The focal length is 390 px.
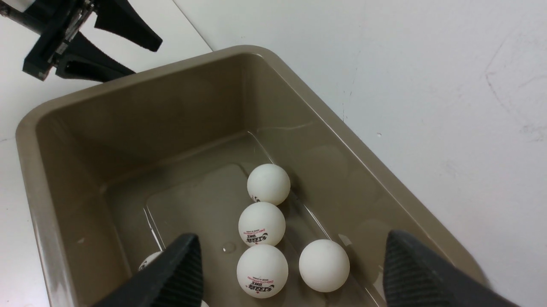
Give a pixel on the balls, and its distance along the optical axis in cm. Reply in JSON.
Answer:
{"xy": [262, 270], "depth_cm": 28.6}

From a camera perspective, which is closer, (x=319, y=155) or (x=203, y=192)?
(x=319, y=155)

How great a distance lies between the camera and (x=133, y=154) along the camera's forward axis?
1.252 ft

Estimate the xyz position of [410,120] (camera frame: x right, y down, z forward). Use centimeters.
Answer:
(8.3, -2.5, 25.0)

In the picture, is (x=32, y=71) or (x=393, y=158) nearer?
(x=393, y=158)

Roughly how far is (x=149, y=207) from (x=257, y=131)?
0.135 meters

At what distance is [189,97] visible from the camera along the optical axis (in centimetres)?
37.7

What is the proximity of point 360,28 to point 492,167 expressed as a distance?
0.120m

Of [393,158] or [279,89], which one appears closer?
[393,158]

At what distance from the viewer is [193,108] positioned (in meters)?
0.385

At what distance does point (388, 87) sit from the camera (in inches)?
10.09

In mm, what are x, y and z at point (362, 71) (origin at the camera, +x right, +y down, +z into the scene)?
(57, -63, 274)

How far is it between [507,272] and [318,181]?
0.511 feet

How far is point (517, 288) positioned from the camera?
22.5 cm

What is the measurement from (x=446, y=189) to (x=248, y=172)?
0.202m

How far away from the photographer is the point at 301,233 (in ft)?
1.150

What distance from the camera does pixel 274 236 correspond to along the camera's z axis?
0.312 meters

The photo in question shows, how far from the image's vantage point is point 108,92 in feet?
1.106
